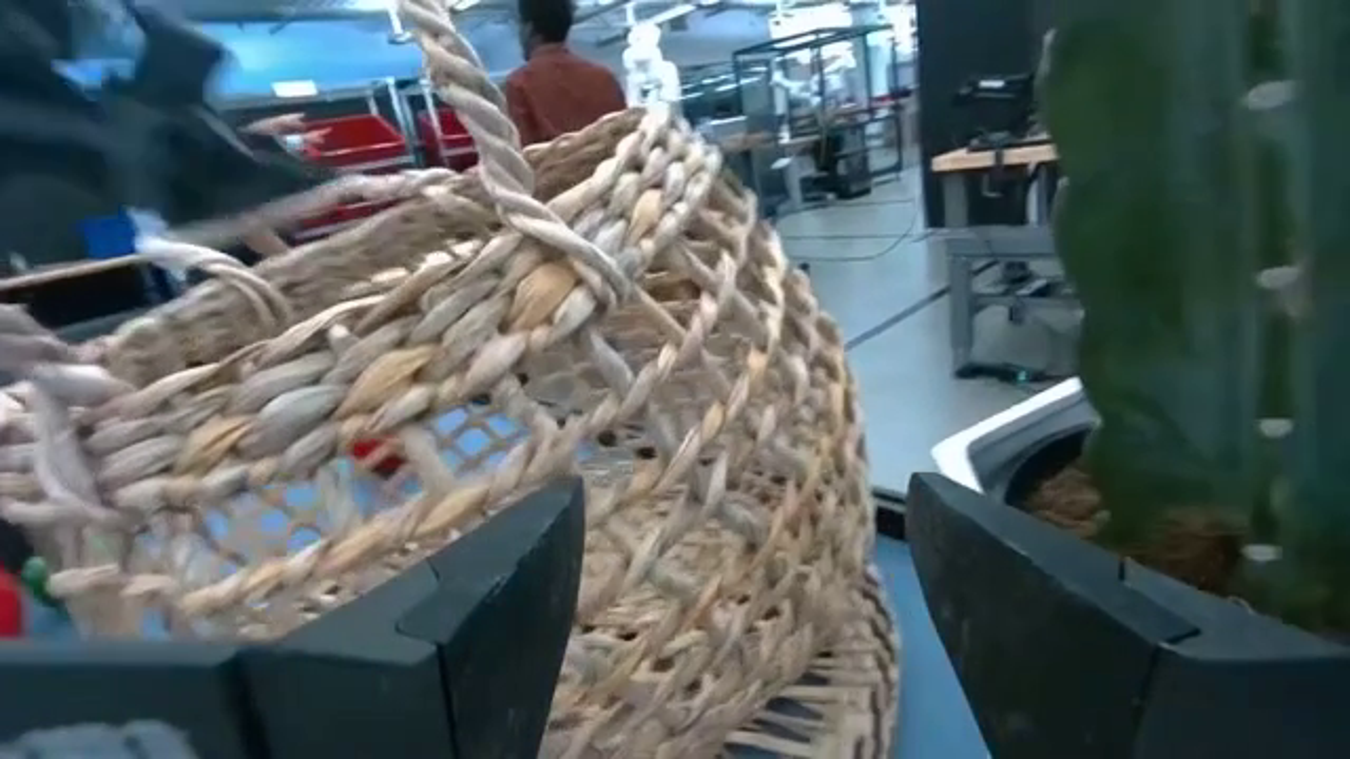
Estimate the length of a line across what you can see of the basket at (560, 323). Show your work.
Real size: about 20.2 cm
Edges: (26, 378), (851, 378)
Size in pixels = 851 - 26 = 825 px
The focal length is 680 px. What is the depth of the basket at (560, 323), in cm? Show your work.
Depth = focal length * real size / size in pixels = 680 * 20.2 / 825 = 16.6 cm
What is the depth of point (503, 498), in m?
0.15
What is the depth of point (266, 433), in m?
0.15
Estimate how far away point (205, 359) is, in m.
0.28
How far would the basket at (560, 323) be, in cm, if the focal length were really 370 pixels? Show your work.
Depth = focal length * real size / size in pixels = 370 * 20.2 / 825 = 9.1 cm
